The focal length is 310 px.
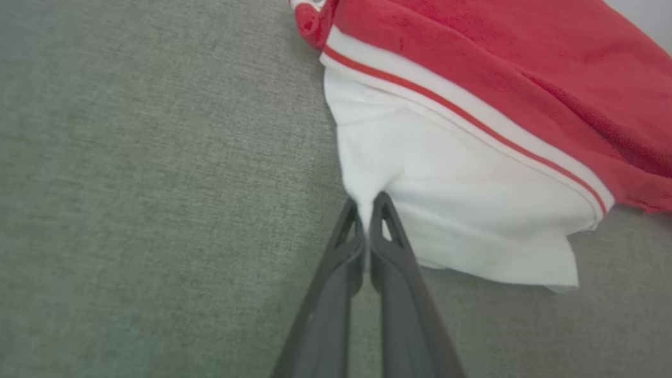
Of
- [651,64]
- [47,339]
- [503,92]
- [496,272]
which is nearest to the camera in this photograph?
[47,339]

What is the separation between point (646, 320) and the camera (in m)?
0.14

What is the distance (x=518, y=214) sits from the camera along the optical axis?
132 mm

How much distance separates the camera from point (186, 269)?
0.353 ft

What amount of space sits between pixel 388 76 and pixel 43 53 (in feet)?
0.46

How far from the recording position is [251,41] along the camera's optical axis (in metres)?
0.15

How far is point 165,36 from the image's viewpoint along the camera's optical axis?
14.0 centimetres

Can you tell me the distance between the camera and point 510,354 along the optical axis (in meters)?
0.12

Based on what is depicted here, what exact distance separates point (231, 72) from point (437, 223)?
111 millimetres

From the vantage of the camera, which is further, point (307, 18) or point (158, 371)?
point (307, 18)

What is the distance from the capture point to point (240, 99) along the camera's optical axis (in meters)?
0.13

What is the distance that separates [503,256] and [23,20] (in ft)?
0.74

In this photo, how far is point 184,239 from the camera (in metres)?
0.11

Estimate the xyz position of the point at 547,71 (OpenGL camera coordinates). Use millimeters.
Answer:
(138, 77, -189)

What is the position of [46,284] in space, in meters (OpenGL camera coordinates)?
(-0.089, -0.029, -0.098)

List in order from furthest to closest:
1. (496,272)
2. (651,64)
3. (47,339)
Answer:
(651,64), (496,272), (47,339)

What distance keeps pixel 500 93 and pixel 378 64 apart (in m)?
0.07

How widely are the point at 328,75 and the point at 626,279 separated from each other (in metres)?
0.19

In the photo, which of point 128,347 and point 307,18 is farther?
point 307,18

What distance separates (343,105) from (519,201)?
9.2 centimetres

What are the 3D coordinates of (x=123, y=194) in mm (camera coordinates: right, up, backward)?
(-73, -2, -111)

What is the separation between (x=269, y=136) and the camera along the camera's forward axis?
0.13 m

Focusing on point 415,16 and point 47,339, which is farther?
point 415,16
